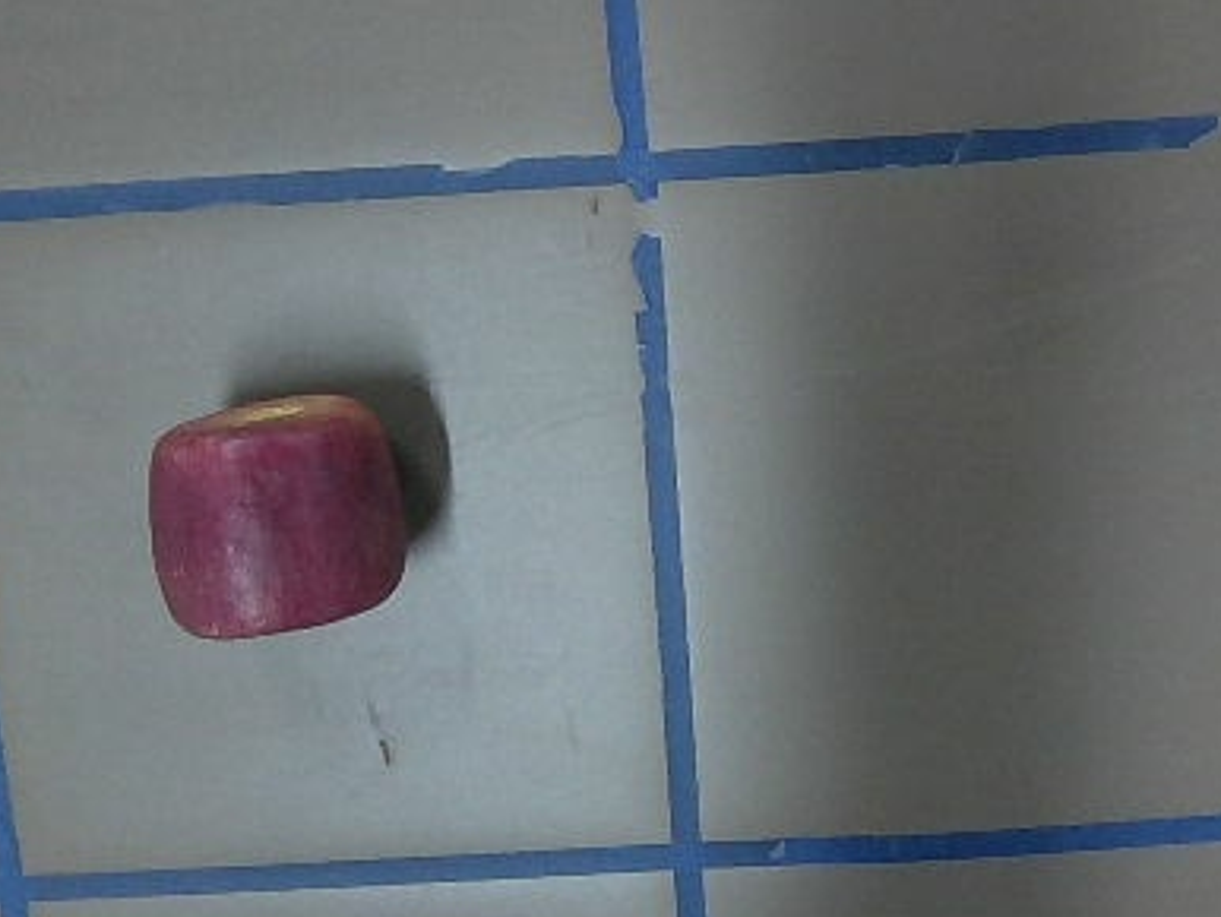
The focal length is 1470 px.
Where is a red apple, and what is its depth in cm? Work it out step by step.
Position in the image: (279, 532)
Edge pixels: (153, 536), (400, 495)
Apparent span = √((400 − 153)² + (536 − 495)²) = 250 px
Real span ≈ 7.1 cm
Distance = focal length × real span / apparent span = 1470 × 7.1 / 250 = 41.7 cm
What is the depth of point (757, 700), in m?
0.502
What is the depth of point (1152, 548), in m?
0.489
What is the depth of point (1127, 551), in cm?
49.0
